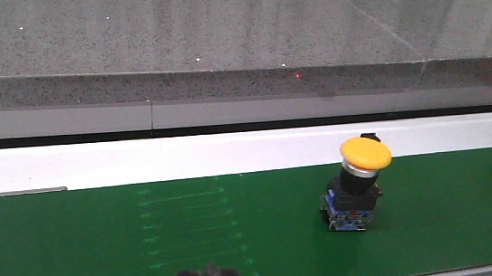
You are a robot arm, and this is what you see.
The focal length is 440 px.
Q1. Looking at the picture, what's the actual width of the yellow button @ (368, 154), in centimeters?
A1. The real-world width of the yellow button @ (368, 154) is close to 3.5 centimeters.

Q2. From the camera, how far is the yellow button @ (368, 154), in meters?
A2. From where the picture was taken, the yellow button @ (368, 154) is about 0.337 meters away.

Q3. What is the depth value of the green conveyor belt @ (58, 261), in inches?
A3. The green conveyor belt @ (58, 261) sits 13.5 inches from the camera.

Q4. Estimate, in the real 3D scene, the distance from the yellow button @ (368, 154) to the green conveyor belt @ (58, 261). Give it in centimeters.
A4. The green conveyor belt @ (58, 261) lies at a distance from the yellow button @ (368, 154) of about 24.9 centimeters.

